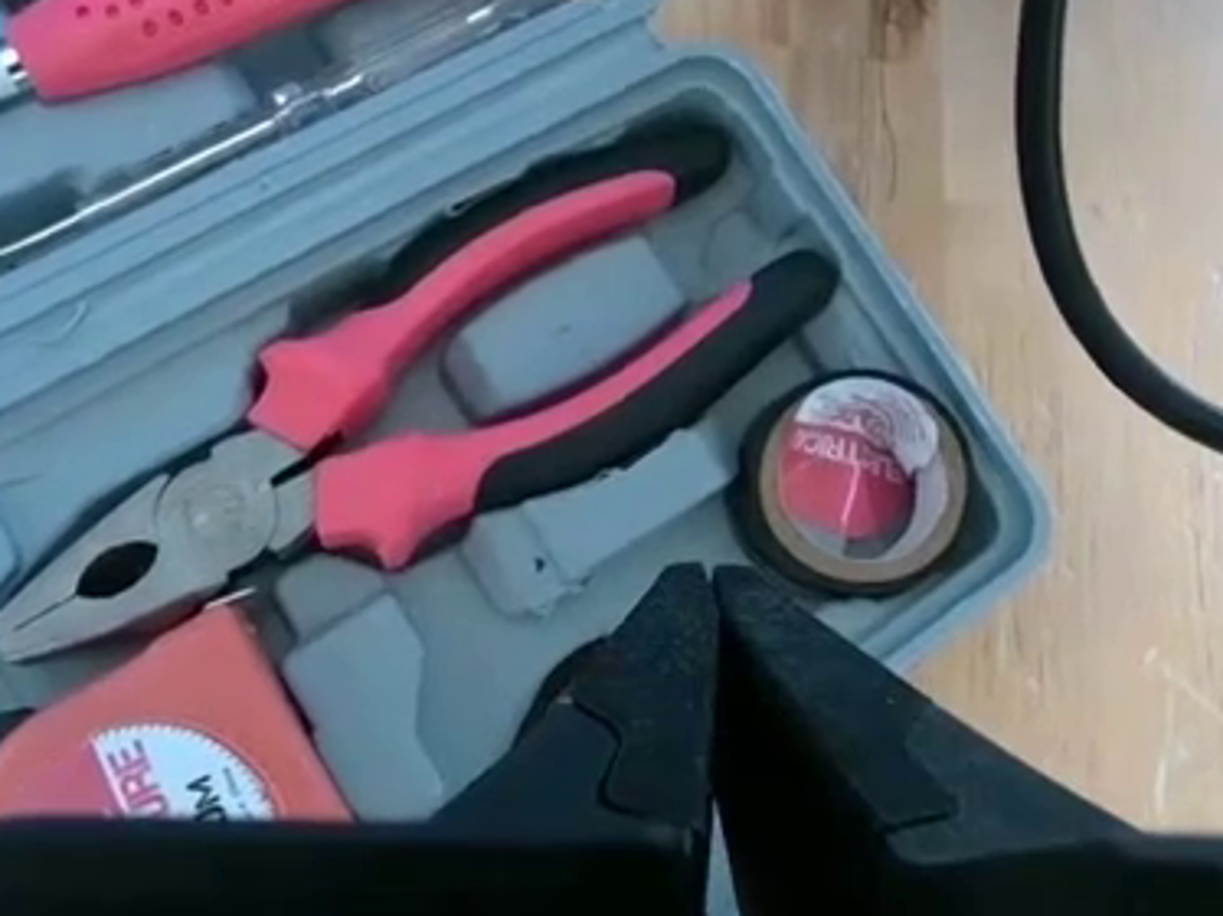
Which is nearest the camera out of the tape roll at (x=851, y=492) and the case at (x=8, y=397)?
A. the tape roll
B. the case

B

